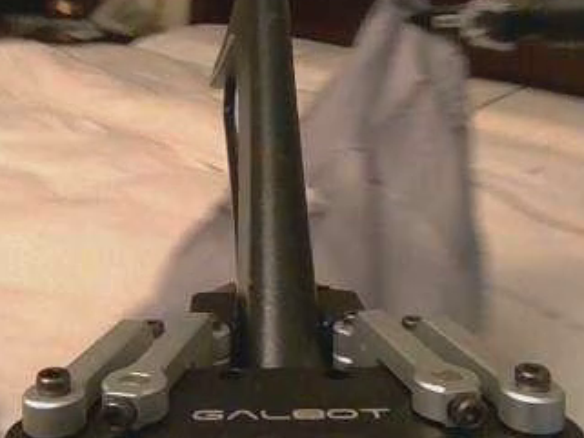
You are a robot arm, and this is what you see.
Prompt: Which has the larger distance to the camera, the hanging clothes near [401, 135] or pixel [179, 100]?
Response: pixel [179, 100]

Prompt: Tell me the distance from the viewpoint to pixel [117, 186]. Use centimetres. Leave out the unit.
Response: 107

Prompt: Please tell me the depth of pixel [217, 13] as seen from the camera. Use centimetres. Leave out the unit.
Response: 250

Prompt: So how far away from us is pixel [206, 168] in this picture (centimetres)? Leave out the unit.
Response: 120

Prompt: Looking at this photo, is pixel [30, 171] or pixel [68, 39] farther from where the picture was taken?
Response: pixel [68, 39]

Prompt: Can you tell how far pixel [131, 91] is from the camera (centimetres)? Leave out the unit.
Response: 145

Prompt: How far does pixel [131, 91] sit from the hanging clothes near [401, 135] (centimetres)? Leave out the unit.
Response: 95

